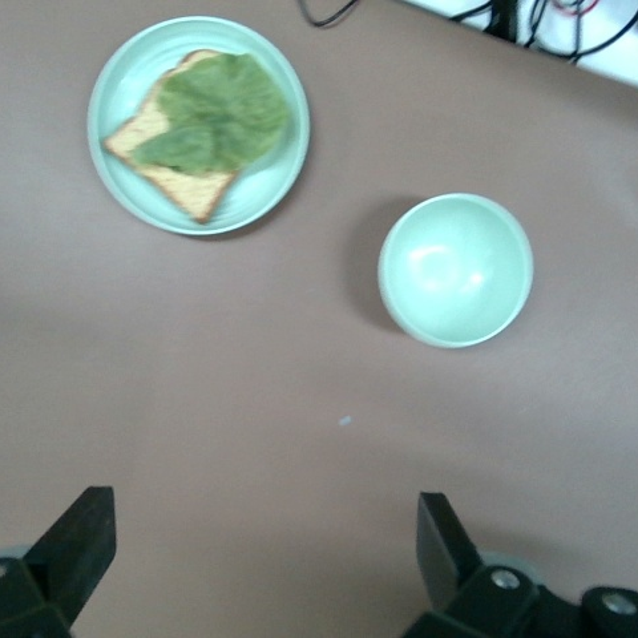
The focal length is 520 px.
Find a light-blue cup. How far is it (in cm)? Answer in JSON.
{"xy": [456, 265], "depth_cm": 49.9}
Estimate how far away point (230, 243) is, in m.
0.503
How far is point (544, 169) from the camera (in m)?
0.507
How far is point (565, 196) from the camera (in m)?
0.509
